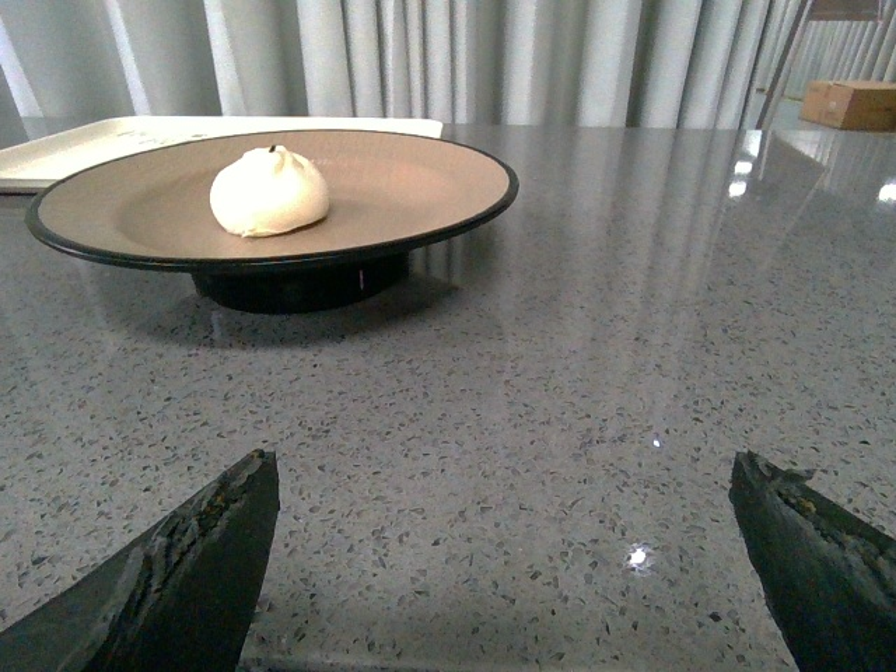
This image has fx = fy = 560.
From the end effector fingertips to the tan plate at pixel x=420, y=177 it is 10 inches.
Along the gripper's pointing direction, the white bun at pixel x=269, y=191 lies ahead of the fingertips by 7 inches.
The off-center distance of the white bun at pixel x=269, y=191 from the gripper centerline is 4 inches to the left.
